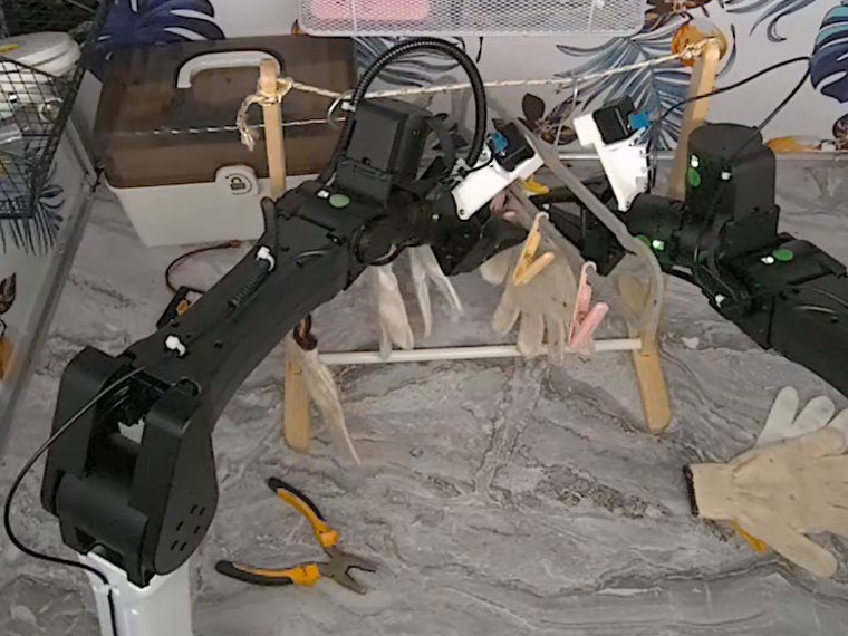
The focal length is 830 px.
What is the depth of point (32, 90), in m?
0.833
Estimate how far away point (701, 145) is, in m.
0.656
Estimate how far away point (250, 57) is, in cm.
105.4
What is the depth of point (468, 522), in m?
0.895
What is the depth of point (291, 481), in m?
0.925
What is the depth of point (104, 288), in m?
1.093
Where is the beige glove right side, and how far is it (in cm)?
(795, 492), 90.4 cm
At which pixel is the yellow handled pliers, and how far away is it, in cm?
(335, 562), 85.8 cm
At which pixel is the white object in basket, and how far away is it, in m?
(16, 71), 0.811 m
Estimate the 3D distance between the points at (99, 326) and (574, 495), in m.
0.623
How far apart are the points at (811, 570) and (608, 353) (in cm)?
31.8
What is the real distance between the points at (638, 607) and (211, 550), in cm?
44.7
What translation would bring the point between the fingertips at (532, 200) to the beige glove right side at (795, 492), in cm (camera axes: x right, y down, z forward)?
29.5, 31.1, 9.6
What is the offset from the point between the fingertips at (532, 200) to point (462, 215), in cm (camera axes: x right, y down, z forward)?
-6.9, 1.7, -4.5
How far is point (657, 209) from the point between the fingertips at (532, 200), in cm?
13.2
